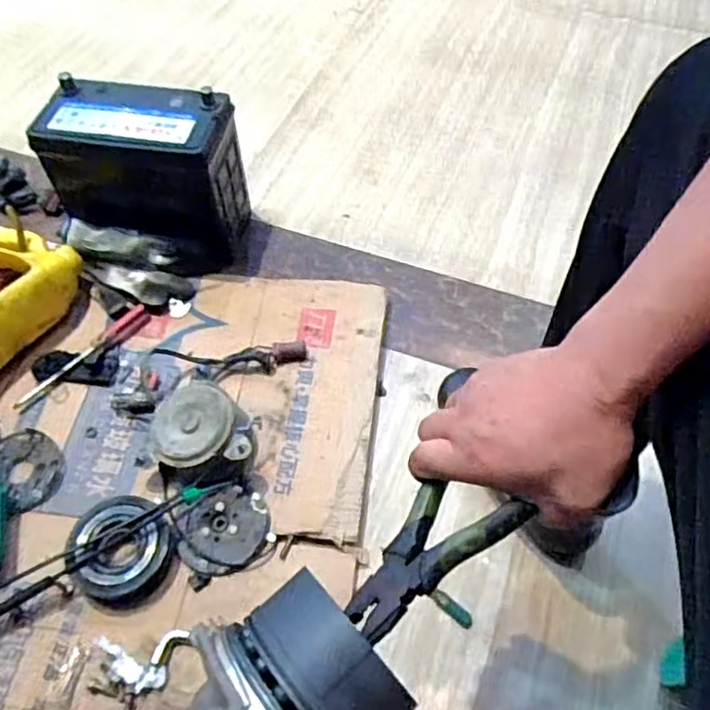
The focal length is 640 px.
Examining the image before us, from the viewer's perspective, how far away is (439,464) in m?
0.374

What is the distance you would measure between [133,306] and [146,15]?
104.4 cm

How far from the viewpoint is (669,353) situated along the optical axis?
12.20 inches

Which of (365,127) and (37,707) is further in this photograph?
(365,127)

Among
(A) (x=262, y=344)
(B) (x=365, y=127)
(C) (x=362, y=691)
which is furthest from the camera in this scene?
(B) (x=365, y=127)

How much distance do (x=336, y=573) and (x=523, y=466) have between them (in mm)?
389

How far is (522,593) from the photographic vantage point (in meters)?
0.672

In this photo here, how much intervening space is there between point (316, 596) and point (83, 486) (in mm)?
499

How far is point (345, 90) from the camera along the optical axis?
3.923ft

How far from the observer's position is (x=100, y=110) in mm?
807

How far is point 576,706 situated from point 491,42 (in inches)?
45.65

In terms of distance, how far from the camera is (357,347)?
0.827 meters

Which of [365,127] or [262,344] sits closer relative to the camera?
[262,344]

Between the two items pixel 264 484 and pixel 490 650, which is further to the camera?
pixel 264 484

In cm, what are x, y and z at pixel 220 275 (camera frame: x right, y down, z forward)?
(-19.2, -11.4, 91.2)

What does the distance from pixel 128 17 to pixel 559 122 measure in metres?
1.125

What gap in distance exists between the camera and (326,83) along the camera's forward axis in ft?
3.902

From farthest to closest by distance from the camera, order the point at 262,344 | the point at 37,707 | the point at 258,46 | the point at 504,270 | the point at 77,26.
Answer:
the point at 77,26, the point at 258,46, the point at 504,270, the point at 262,344, the point at 37,707

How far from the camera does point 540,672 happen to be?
2.081ft

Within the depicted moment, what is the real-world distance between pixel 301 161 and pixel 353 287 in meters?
0.307

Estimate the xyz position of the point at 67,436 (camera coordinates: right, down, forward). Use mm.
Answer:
(-348, 99, 775)

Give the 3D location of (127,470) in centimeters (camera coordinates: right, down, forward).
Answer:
(-26.6, 13.4, 74.8)

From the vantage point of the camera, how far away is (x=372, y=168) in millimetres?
1069
